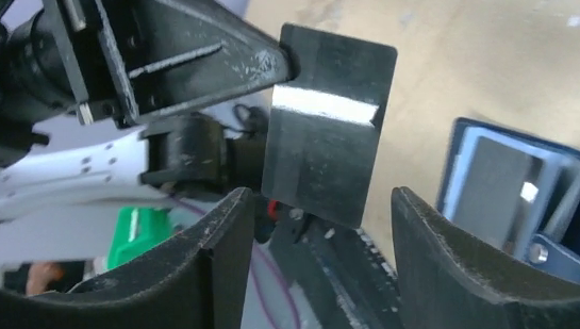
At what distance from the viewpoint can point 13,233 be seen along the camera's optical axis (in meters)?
0.916

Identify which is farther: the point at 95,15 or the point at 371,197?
the point at 371,197

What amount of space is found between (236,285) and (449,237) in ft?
0.182

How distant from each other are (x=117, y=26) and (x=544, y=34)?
0.250 meters

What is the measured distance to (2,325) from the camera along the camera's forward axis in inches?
1.64

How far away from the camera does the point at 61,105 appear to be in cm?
27.6

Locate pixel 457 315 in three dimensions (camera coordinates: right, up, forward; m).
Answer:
(0.028, -0.025, 0.075)

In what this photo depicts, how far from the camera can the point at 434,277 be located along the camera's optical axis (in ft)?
0.292

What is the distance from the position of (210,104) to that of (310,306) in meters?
0.320

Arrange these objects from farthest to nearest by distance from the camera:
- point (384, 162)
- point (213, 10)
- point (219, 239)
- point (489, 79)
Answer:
point (384, 162) → point (489, 79) → point (213, 10) → point (219, 239)

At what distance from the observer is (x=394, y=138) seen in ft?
1.294

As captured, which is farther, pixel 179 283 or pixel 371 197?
pixel 371 197

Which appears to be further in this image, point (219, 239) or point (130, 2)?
point (130, 2)

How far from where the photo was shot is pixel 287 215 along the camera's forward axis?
523 mm

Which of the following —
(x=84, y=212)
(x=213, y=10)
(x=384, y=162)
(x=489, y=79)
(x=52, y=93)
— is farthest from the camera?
(x=84, y=212)

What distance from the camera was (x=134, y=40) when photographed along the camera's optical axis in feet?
0.754

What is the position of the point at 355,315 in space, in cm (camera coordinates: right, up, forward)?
(6.0, -13.6, 41.9)

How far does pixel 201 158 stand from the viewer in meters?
0.471

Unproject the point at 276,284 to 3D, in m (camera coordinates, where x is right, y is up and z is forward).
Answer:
(-0.015, -0.139, 0.543)

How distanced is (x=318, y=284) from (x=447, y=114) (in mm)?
221

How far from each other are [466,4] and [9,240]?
92.4 centimetres

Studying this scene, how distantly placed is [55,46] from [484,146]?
0.852 feet

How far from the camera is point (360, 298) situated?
16.35 inches
